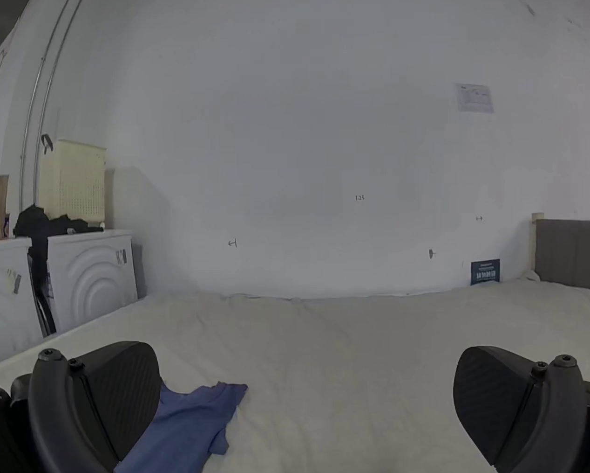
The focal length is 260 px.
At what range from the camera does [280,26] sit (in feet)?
3.86

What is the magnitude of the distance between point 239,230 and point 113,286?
735 mm

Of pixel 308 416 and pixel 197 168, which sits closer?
pixel 308 416

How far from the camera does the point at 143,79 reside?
1.37 metres

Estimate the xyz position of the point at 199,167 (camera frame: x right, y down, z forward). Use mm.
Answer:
(-519, -361, 1336)

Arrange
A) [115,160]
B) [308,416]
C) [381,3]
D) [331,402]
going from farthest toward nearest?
[115,160], [381,3], [331,402], [308,416]

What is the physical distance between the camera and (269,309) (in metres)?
1.06

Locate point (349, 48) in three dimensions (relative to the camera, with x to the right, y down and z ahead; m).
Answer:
(0.275, -0.973, 1.129)

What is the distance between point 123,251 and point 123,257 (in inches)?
1.38

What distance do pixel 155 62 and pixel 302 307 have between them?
1.73 meters

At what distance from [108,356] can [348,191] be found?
1.21m

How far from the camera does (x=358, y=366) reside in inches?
23.50

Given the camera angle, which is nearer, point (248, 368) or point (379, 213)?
point (248, 368)

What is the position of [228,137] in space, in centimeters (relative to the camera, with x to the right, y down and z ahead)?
(-35.2, -50.7, 129.1)

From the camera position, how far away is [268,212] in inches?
50.54

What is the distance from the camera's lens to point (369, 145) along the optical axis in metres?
1.17

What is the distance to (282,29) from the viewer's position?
117.7 cm

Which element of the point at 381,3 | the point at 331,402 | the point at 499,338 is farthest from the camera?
the point at 381,3

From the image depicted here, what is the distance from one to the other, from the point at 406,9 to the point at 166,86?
151.5cm

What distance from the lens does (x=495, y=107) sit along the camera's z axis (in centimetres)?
101.8

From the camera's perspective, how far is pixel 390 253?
1192mm

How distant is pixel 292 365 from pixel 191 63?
5.342 feet

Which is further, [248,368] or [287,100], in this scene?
[287,100]
